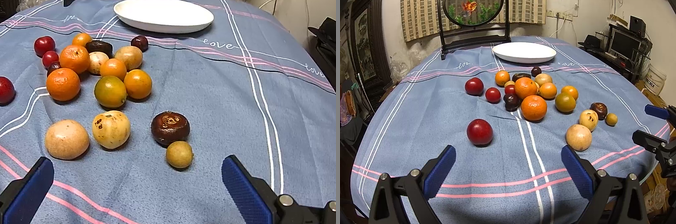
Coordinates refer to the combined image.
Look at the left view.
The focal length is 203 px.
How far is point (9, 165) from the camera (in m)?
0.16
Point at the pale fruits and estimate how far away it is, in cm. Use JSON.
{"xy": [67, 139], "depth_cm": 17.9}
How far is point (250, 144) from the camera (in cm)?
20.4
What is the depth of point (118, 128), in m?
0.19
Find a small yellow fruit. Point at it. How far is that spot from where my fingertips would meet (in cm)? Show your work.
Where the fingertips would meet: pixel (140, 155), depth ≈ 12.9 cm
Small yellow fruit: pixel (179, 154), depth ≈ 18.0 cm
Forward = object depth - fingertip depth = 18.0 - 12.9 = 5.1 cm
Right of the fingertips ≈ 3.6 cm
Down from the fingertips ≈ 1.4 cm
Straight-line distance = sqrt(forward^2 + right^2 + down^2) = sqrt(5.1^2 + 3.6^2 + 1.4^2) = 6.4 cm
